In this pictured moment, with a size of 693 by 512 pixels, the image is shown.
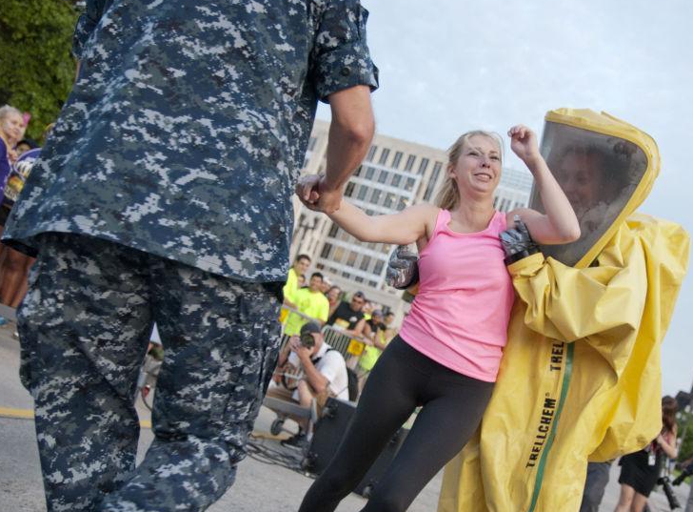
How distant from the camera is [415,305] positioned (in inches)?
137

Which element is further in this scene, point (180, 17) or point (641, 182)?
point (641, 182)

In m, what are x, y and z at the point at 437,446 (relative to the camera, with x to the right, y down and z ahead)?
(0.36, 0.75, 3.15)

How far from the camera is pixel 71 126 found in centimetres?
219

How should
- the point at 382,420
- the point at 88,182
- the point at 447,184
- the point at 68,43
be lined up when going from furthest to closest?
1. the point at 68,43
2. the point at 447,184
3. the point at 382,420
4. the point at 88,182

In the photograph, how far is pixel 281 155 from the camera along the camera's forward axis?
2.14m

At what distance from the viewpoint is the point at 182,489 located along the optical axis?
1987 millimetres

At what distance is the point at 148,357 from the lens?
25.5ft

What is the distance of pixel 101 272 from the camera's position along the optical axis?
2066 millimetres

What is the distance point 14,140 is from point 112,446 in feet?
21.3

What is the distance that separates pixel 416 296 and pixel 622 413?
0.99 m

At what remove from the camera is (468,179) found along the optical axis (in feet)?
12.1

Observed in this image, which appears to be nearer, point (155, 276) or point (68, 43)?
point (155, 276)

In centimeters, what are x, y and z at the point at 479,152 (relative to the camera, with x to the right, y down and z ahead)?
(62, -48, 372)

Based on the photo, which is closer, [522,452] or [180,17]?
[180,17]

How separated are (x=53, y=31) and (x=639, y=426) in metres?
18.5

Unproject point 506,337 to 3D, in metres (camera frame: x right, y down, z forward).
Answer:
(0.69, 0.35, 3.47)

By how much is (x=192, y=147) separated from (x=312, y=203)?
83cm

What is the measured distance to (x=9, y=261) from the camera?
8.71 m

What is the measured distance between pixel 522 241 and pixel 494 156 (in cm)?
51

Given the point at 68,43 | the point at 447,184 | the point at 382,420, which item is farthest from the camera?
the point at 68,43

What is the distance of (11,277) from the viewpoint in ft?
28.2

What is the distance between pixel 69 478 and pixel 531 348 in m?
2.02
